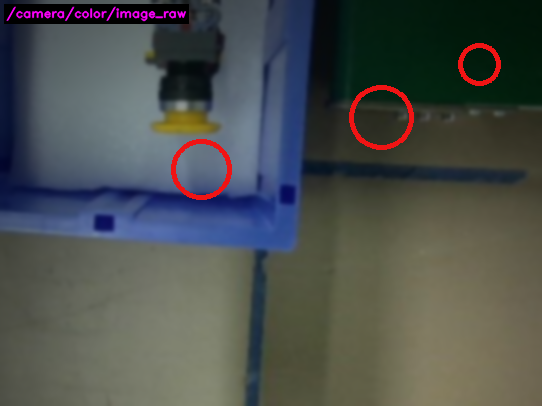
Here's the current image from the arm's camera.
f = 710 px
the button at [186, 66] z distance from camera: 37 cm
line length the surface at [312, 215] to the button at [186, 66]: 18 cm
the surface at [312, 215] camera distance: 52 cm
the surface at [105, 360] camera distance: 51 cm
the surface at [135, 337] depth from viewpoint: 51 cm
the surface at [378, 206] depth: 52 cm
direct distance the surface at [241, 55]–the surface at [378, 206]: 15 cm
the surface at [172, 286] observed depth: 51 cm
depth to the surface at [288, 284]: 52 cm
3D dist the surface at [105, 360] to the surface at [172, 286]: 7 cm
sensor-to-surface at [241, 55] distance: 47 cm
